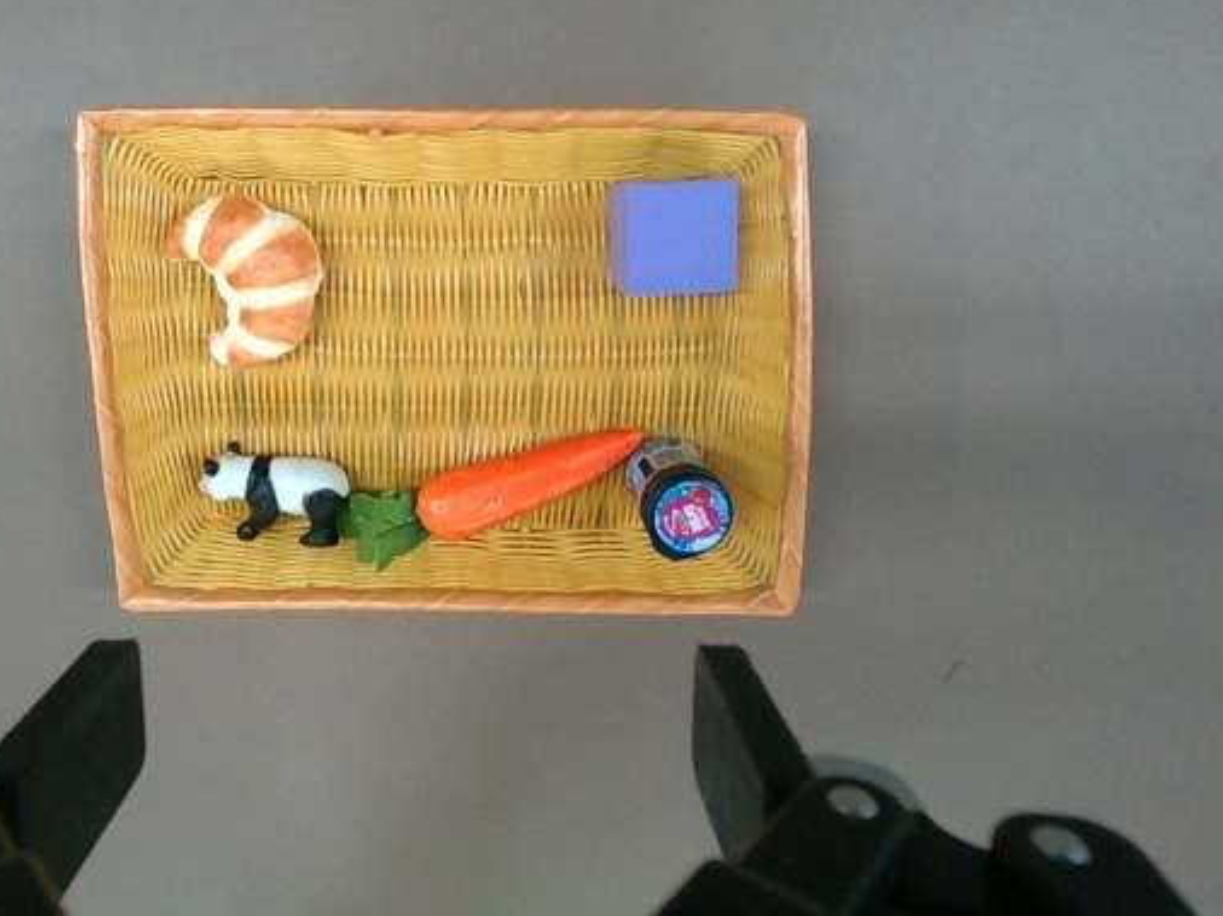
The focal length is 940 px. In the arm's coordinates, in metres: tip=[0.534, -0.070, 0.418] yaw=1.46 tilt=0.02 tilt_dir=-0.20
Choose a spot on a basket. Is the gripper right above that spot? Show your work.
Basket: at (472, 337)
Where the gripper would land: (462, 371)
Offset right in the image: about 0.007 m
Offset up in the image: about 0.021 m
Image right, in the arm's axes = (cos(yaw), sin(yaw)) = (cos(1.46), sin(1.46)) = (0.111, 0.994)
Image up, in the arm's axes = (-sin(yaw), cos(yaw)) = (-0.994, 0.111)
Move = offset right * image right + offset up * image up = 0.007 * (0.111, 0.994) + 0.021 * (-0.994, 0.111) = (-0.020, 0.009) m
Goal = tip + move = (0.534, -0.070) + (-0.020, 0.009) = (0.514, -0.061) m
Distance to move = sqrt((-0.020)^2 + 0.009^2) = 0.022 m
Lined up (within 0.02 m)? 0.022 >= 0.02, so no
